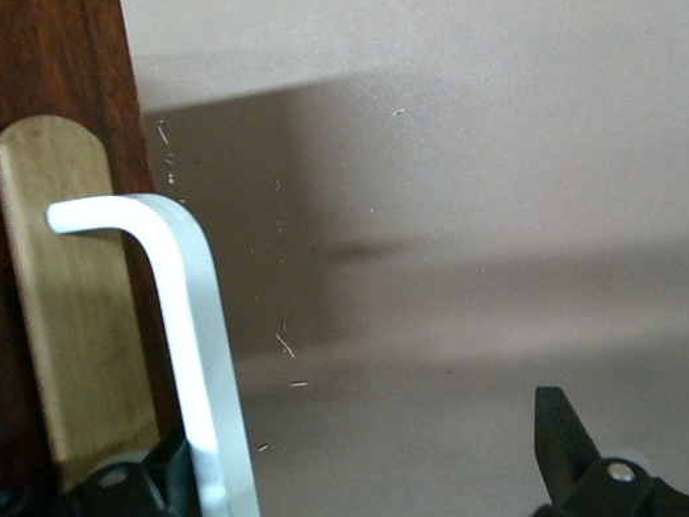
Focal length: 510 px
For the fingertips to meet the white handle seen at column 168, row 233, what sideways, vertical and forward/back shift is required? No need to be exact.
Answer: 0.05 m to the left, 0.06 m up, 0.04 m back
